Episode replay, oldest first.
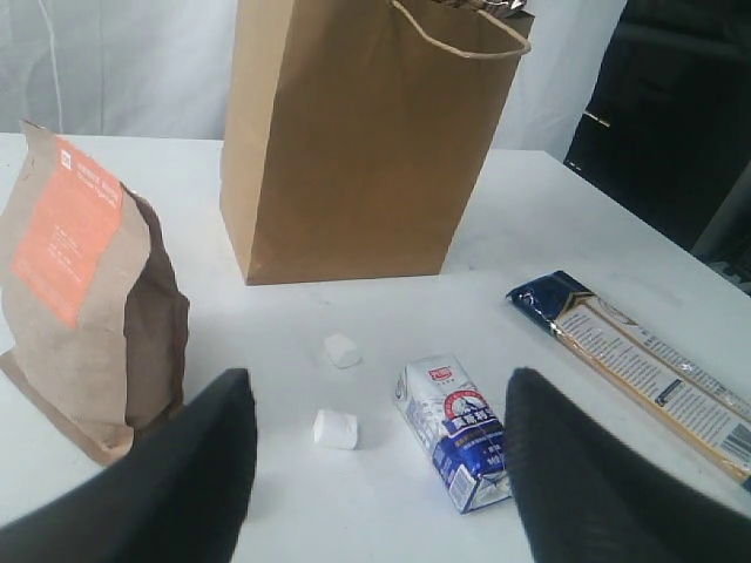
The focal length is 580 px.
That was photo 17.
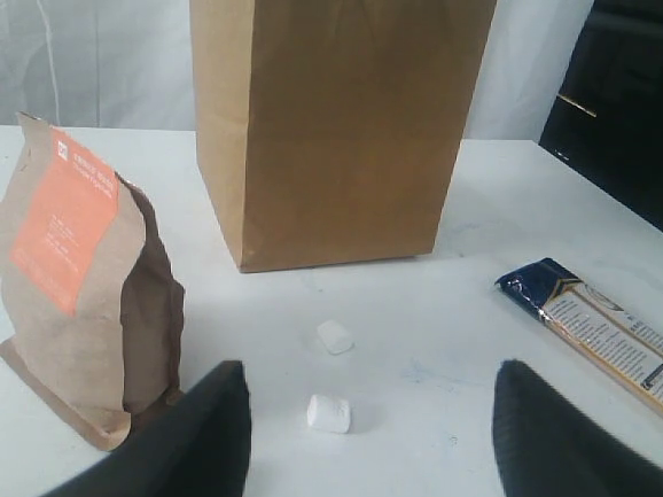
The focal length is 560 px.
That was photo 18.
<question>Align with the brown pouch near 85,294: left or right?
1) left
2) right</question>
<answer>1</answer>
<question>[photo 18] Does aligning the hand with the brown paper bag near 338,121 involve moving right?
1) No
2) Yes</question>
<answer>1</answer>
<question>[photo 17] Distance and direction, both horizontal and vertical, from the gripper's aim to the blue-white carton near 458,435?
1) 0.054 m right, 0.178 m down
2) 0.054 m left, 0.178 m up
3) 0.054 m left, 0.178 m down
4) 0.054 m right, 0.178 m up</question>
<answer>1</answer>
